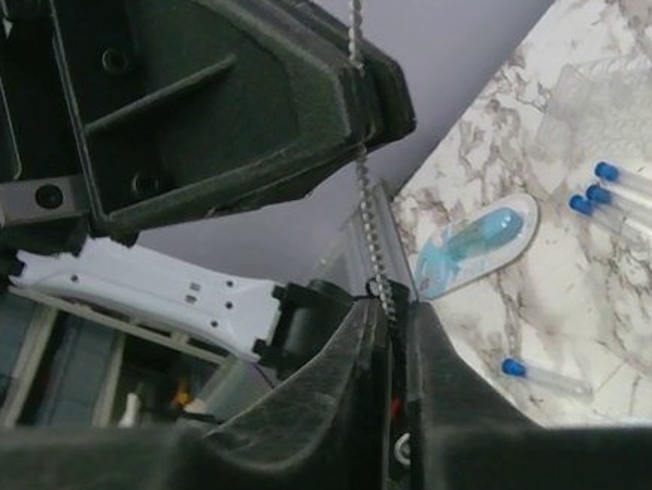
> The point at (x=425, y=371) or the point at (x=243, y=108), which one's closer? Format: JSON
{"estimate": "point at (x=425, y=371)"}
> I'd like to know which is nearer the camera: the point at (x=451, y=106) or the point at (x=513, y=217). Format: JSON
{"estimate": "point at (x=513, y=217)"}
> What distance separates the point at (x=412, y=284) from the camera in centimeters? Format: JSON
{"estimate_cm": 66.5}
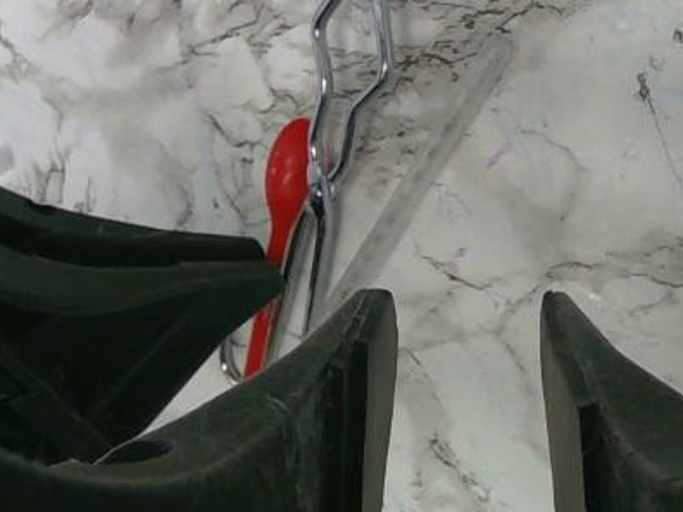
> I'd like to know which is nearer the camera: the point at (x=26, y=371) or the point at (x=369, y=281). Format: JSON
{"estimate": "point at (x=26, y=371)"}
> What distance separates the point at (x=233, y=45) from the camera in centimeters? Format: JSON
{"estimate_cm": 28.9}
